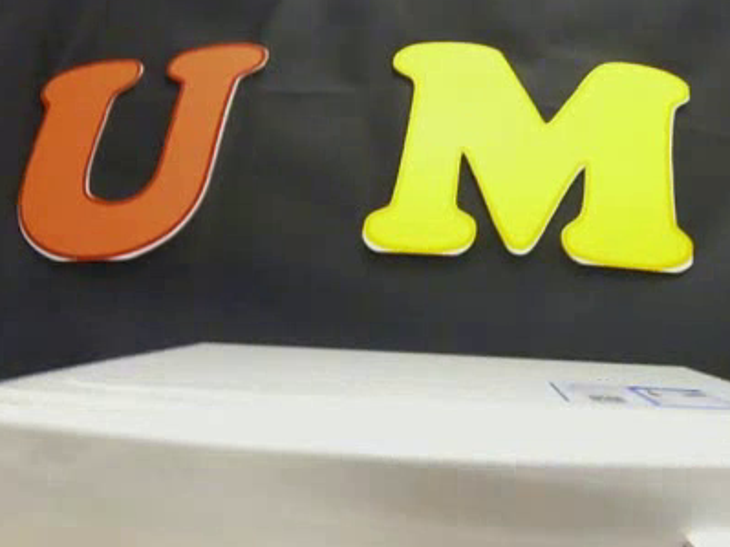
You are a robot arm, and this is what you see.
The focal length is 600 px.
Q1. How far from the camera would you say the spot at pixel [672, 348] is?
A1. I'd estimate 21.2 in.

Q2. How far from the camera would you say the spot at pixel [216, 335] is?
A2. I'd estimate 23.1 in.

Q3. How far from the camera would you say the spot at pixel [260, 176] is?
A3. I'd estimate 24.4 in.

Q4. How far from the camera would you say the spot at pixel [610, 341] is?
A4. I'd estimate 21.6 in.

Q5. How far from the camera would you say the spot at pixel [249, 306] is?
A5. I'd estimate 23.3 in.

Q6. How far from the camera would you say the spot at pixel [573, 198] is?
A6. I'd estimate 23.1 in.

